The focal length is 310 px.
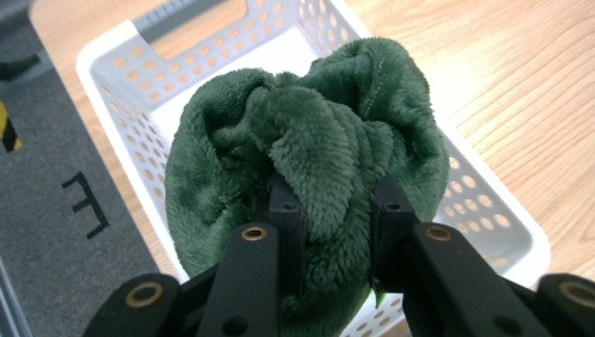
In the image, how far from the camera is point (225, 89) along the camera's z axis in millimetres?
97

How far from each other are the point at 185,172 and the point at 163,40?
0.185 metres

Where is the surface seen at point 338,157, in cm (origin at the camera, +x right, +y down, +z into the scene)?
(1.1, -0.3, 7.8)

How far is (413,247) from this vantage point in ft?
0.233

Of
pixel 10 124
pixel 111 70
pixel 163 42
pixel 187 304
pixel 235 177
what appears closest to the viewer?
pixel 187 304

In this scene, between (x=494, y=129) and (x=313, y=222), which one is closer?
(x=313, y=222)

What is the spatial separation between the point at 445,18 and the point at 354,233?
11.07 inches

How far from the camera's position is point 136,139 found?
20.7cm

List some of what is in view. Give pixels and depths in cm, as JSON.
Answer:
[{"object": "green fleece cloth", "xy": [309, 148], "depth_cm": 7.8}, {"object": "white perforated basket", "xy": [112, 42], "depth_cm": 20.3}]

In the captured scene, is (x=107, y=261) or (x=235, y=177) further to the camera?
(x=107, y=261)

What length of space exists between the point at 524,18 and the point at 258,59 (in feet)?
0.804

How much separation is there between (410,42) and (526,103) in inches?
4.37

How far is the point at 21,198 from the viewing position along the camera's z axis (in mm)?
890

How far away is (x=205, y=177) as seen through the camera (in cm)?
9.3

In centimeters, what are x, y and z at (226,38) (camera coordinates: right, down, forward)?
(-5.8, -10.7, 24.9)

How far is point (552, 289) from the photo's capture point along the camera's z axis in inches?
2.21

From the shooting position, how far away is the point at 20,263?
2.776 feet

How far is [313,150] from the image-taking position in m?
0.078
